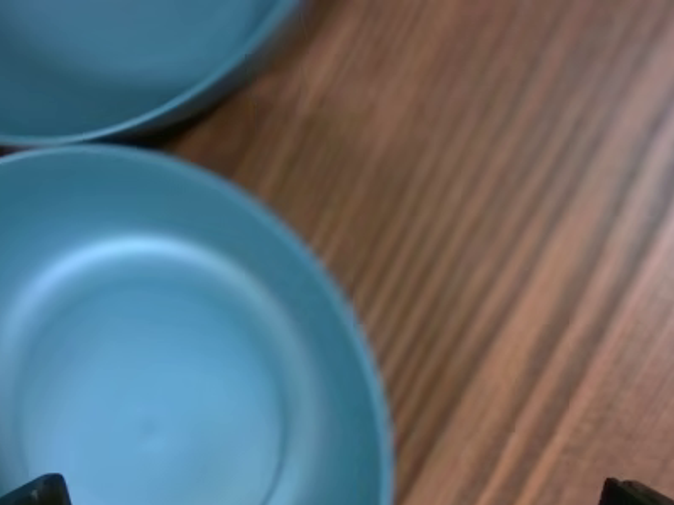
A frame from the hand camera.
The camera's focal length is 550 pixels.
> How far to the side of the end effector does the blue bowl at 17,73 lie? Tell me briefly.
Something like 0.134 m to the left.
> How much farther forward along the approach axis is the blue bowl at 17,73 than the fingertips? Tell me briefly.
0.164 m forward.
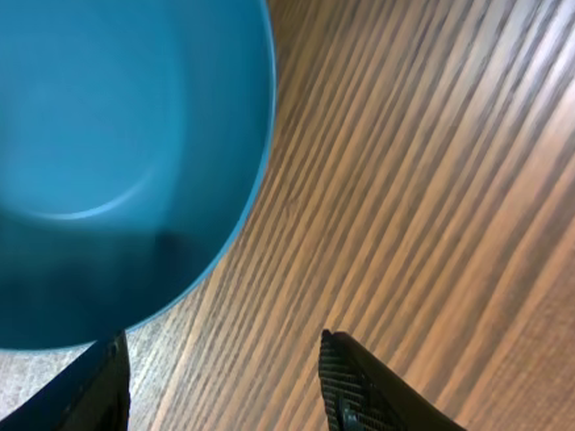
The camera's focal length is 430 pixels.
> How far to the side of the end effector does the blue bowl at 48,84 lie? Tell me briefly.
Something like 0.086 m to the left.
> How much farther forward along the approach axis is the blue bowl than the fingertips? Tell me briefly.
0.123 m forward.
